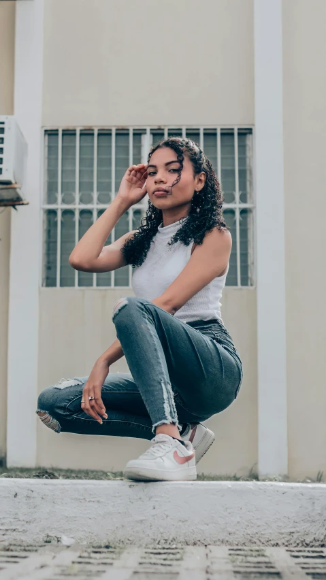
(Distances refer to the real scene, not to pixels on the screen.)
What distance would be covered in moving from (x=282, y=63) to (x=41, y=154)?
1988mm

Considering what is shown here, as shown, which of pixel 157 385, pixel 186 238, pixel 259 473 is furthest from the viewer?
pixel 259 473

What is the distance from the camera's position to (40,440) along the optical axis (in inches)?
210

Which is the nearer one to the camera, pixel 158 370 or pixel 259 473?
pixel 158 370

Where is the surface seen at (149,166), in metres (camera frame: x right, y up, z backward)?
(-0.05, 0.45, -2.68)

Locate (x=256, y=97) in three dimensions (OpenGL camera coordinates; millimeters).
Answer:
(713, 1472, -5562)

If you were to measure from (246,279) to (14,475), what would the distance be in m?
2.22

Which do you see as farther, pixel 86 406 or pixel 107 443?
pixel 107 443

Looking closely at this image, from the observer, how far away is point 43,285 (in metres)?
5.62

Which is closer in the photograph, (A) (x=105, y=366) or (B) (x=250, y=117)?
(A) (x=105, y=366)

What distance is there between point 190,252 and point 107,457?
122 inches

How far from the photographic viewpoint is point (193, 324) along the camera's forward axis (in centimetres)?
253

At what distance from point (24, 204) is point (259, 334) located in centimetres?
201

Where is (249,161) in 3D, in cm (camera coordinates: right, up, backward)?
(67, 100, -568)

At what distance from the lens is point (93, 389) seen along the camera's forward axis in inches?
93.4

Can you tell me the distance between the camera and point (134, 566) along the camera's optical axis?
1765mm

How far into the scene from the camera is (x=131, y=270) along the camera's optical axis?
221 inches

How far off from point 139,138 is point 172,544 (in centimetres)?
413

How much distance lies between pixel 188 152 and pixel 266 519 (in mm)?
1319

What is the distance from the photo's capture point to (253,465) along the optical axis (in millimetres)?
5285

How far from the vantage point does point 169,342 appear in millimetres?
2271

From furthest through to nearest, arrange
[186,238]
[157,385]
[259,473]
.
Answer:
[259,473] > [186,238] > [157,385]

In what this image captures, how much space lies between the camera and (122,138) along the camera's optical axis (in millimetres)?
5742
